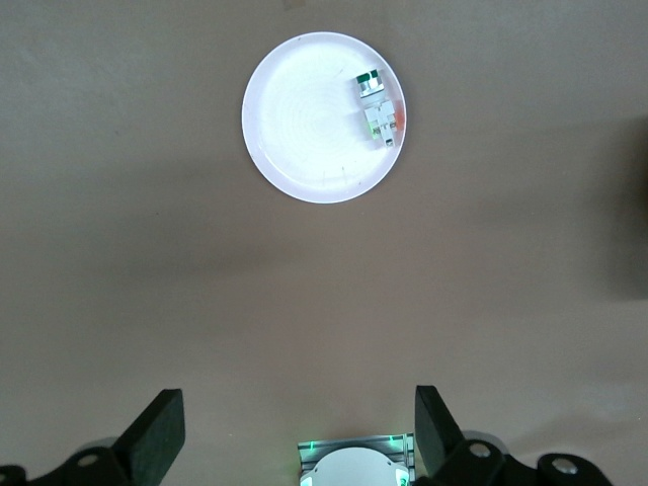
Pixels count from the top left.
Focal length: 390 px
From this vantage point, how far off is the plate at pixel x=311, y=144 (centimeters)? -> 46.5 cm.
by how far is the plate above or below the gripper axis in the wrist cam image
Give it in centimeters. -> 15.7 cm up.
